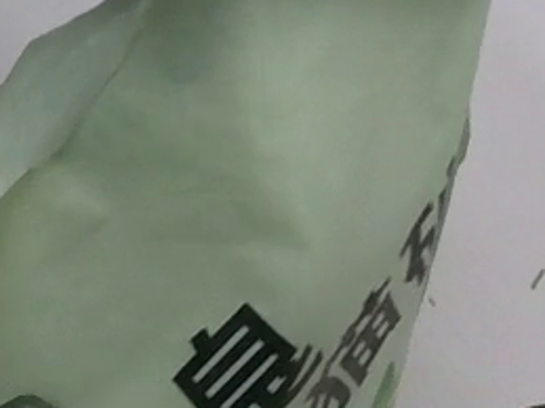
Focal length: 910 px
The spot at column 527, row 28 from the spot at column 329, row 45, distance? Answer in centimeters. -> 34.2cm
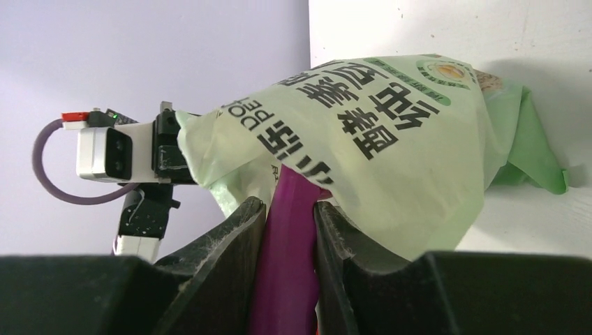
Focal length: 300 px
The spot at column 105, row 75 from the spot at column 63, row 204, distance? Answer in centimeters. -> 32.6cm
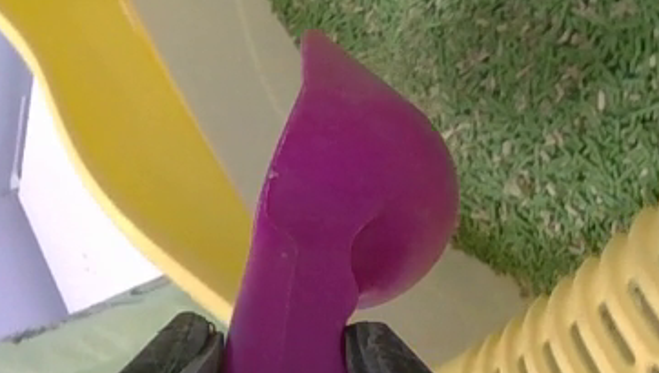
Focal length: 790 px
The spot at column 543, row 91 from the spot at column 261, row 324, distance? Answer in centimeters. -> 15.5cm
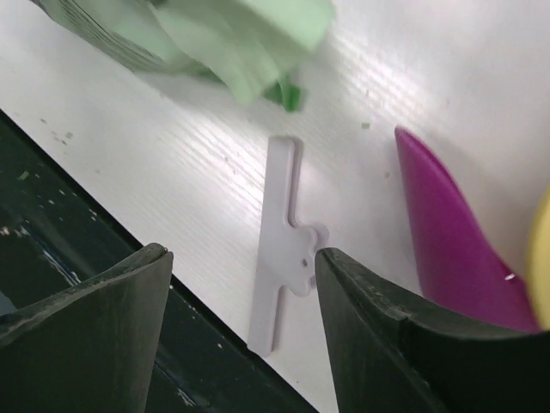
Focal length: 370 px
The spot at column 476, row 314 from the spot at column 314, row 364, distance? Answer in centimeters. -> 11.9cm
